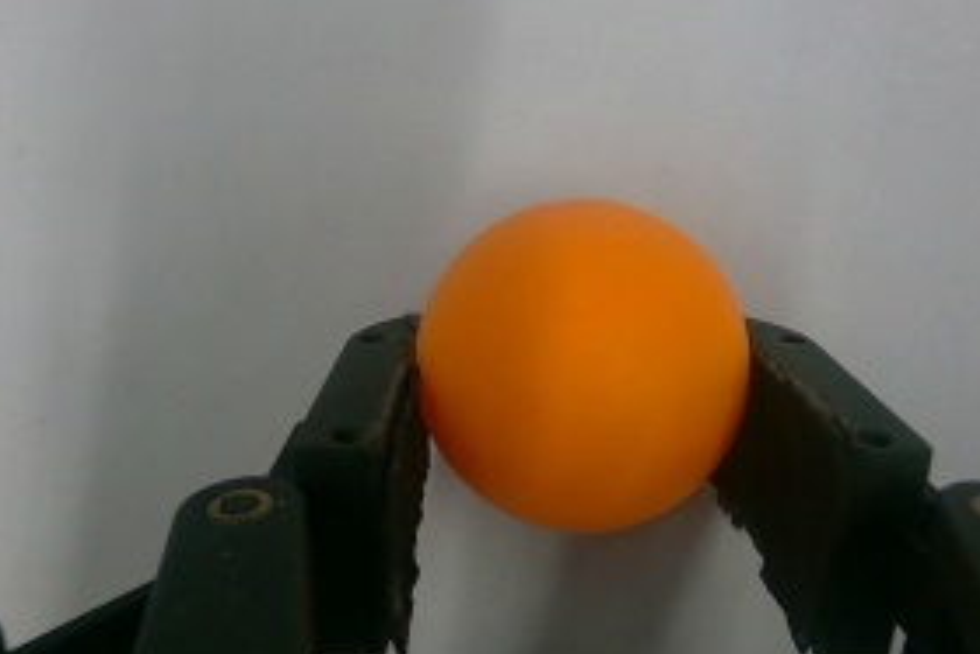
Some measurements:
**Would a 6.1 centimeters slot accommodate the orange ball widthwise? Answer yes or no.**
yes

